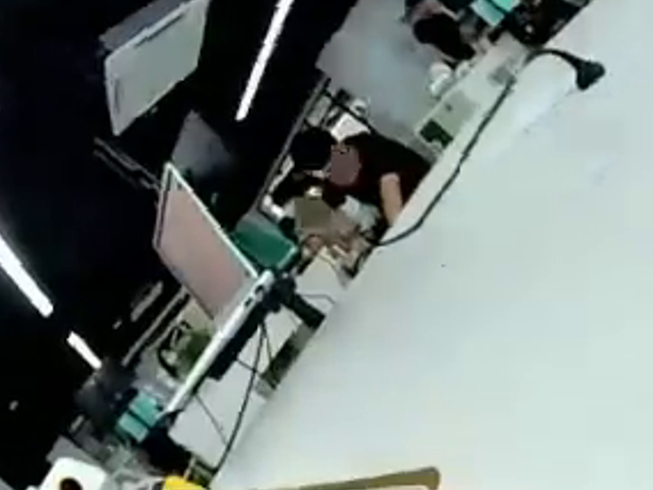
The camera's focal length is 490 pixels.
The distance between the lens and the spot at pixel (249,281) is 29.6 inches.
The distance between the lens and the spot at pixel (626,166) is 9.4 inches.
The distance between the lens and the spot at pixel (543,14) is 137.0 inches.
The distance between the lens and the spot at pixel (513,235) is 12.9 inches.
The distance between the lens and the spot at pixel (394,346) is 15.1 inches.
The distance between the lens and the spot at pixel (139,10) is 115.8 inches.
